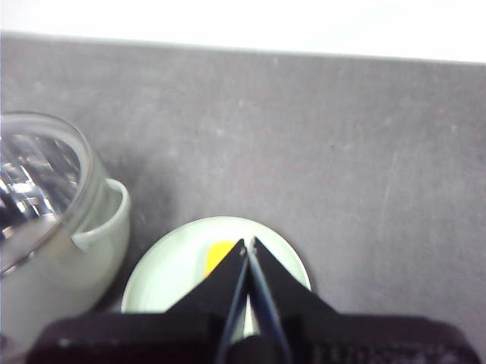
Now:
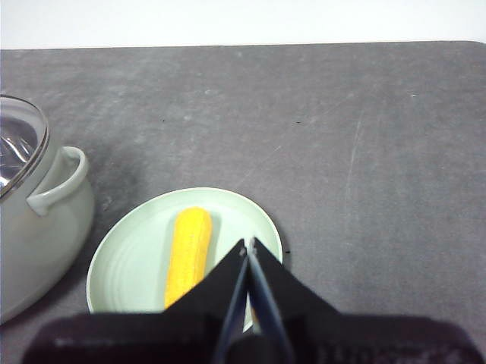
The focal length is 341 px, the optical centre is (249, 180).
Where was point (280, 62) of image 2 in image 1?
[317, 74]
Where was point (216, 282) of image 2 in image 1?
on the gripper
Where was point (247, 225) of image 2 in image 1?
hidden
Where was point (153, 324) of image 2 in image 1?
on the gripper
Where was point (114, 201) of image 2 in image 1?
[146, 219]
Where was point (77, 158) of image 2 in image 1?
[120, 193]
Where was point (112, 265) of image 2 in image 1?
[145, 291]
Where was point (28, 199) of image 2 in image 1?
[73, 237]
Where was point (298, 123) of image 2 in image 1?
[332, 148]
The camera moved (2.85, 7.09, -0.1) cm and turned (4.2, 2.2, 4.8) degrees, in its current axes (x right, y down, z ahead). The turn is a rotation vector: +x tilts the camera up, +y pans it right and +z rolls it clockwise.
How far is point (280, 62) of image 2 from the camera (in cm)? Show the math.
Match in image 1: (317, 74)
Lens distortion: small
With the camera's turn undone = (317, 74) rotated by (-4.2, -2.2, -4.8) degrees = (294, 97)
Shift in y = 97 - 62 = 35 px
Pixels from centre = 97 - 180 = -83 px
Depth = (focal length * move down - pixels from centre * move ahead) / shift = (341 * 7.09 - (-83) * (-0.1)) / 35 = (2417.69 - 8.3) / 35 = 2409.39 / 35 = 68.8 cm
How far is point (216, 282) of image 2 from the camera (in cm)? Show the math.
Match in image 1: it moves with the camera, so can't triangulate
Estimated depth ≈ 9.3 cm
